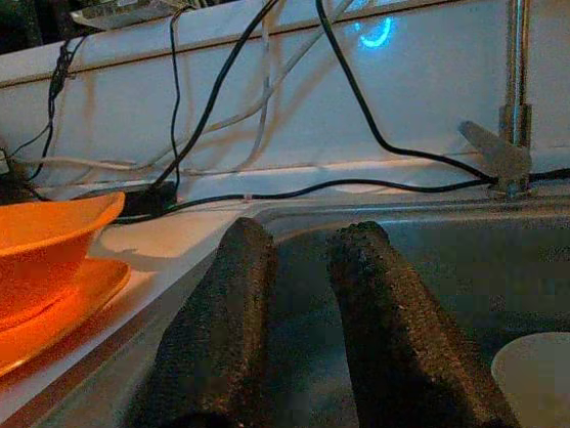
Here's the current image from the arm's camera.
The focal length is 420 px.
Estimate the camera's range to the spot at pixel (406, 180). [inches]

around 18.1in

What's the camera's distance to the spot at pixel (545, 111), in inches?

around 16.3in

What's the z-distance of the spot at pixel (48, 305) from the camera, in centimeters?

around 27.4cm

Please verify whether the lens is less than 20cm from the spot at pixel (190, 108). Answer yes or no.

no

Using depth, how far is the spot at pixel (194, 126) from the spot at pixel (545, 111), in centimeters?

around 39.4cm

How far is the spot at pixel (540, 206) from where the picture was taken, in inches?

around 14.7in

